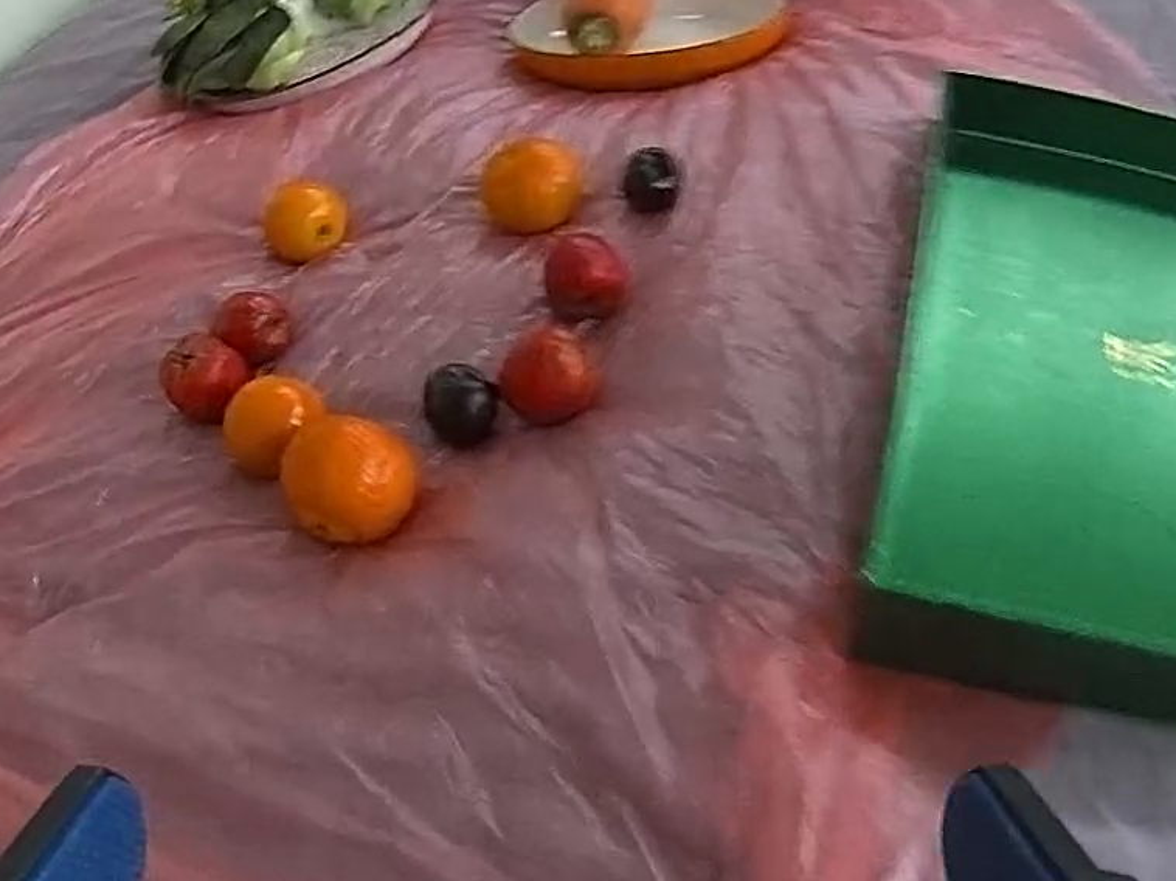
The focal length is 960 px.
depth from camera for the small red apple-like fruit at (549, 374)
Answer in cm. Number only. 31.5
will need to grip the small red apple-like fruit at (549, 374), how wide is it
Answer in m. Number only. 0.032
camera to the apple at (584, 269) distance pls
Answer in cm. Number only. 34.4
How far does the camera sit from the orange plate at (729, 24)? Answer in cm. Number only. 52.0
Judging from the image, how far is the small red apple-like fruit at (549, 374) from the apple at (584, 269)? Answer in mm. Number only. 54
